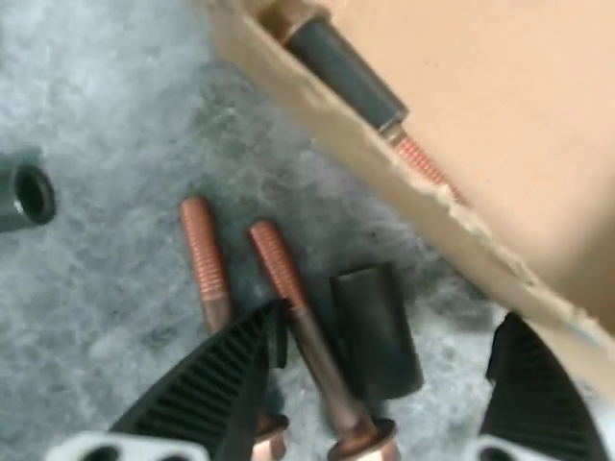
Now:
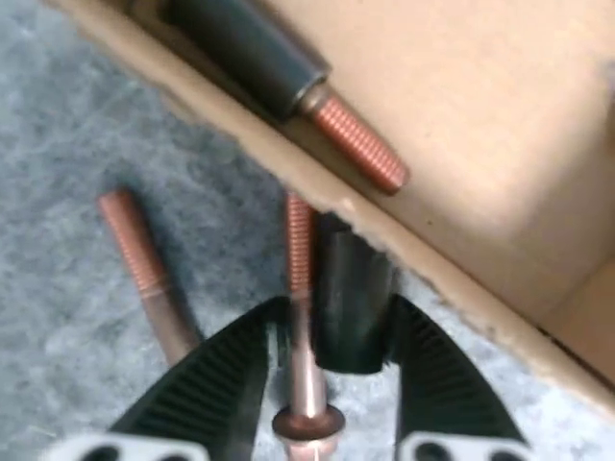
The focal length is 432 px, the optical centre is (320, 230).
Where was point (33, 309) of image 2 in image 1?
[88, 307]
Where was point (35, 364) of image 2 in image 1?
[75, 367]
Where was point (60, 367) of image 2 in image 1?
[100, 372]
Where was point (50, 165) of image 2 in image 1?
[141, 173]
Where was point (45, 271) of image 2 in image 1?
[111, 270]
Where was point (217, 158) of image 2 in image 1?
[291, 183]
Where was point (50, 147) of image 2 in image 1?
[144, 158]
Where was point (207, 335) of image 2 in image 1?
hidden
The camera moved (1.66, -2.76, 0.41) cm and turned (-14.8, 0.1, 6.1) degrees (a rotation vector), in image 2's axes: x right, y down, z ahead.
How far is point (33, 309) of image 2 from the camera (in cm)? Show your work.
Same point in image 1: (88, 307)
Lens distortion: small
With the camera's turn undone = (88, 307) rotated by (14.8, -0.1, -6.1) degrees = (95, 219)
Disparity in y = 219 − 309 = -90 px
Pixels from centre = 219 − 230 = -11 px
Depth = (focal length × move down − pixels from centre × move ahead) ÷ disparity = (432 × (-2.76) − (-11) × 0.41) ÷ (-90) = (-1192.32 − (-4.51)) ÷ (-90) = -1187.81 ÷ (-90) = 13.2 cm
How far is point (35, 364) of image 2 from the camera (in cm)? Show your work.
Same point in image 1: (75, 367)
Lens distortion: small
With the camera's turn undone = (75, 367) rotated by (14.8, -0.1, -6.1) degrees = (96, 275)
Disparity in y = 275 − 364 = -89 px
Pixels from centre = 275 − 230 = 45 px
Depth = (focal length × move down − pixels from centre × move ahead) ÷ disparity = (432 × (-2.76) − 45 × 0.41) ÷ (-89) = (-1192.32 − 18.45) ÷ (-89) = -1210.77 ÷ (-89) = 13.6 cm
